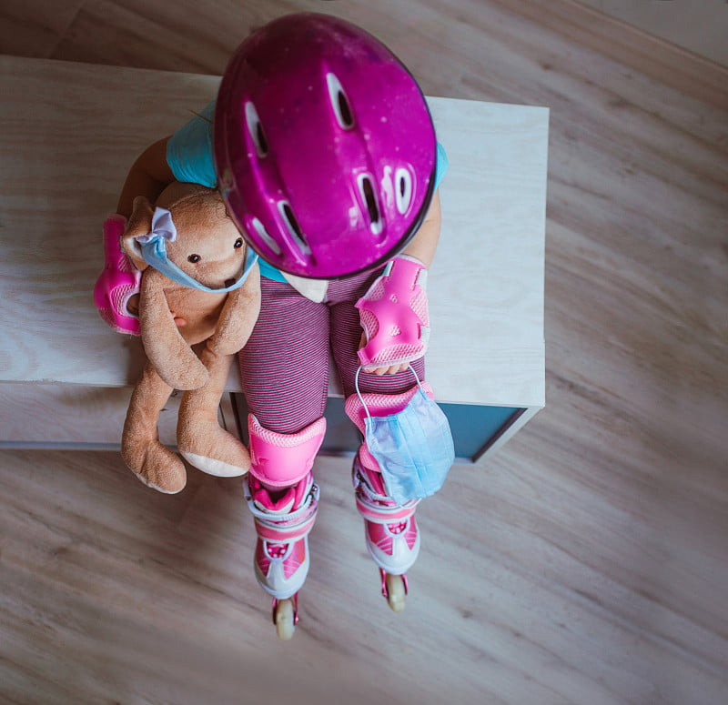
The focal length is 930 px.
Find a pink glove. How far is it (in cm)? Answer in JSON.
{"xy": [116, 280], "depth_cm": 100.5}
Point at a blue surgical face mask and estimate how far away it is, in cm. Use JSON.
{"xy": [411, 446], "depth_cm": 109.6}
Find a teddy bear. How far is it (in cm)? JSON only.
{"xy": [184, 327], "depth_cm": 106.4}
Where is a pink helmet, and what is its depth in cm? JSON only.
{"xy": [323, 147], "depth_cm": 85.0}
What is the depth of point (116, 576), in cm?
138.5
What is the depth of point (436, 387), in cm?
113.7
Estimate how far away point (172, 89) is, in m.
1.217
